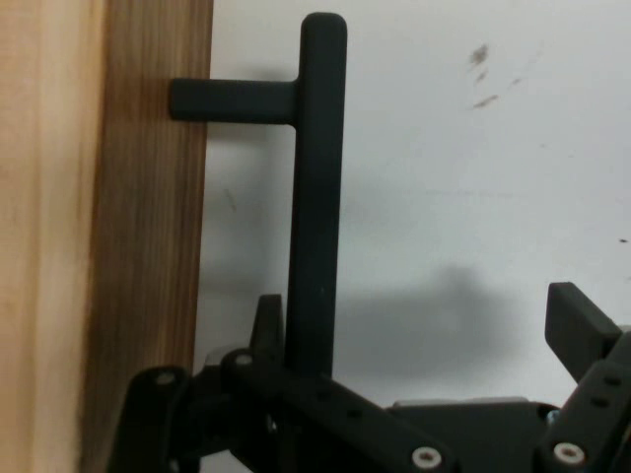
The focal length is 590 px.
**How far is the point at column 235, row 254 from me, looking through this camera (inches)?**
9.8 in

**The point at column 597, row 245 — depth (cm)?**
24.2 cm

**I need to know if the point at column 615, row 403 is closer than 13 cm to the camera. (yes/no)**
yes

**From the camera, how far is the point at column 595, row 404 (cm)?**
10.9 cm

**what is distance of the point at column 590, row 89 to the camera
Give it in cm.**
24.5 cm

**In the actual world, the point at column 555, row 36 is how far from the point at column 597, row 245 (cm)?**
8.7 cm

